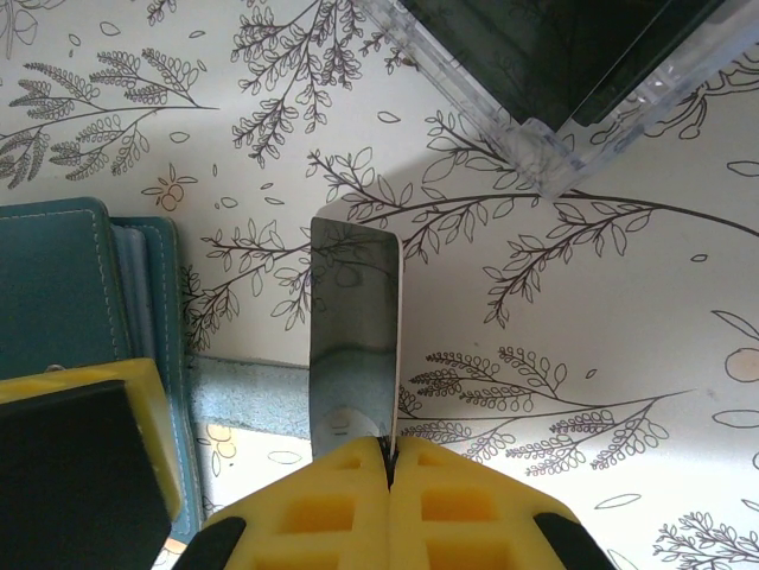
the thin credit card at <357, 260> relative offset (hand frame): 0.007 metres left, 0.032 metres up and 0.029 metres forward
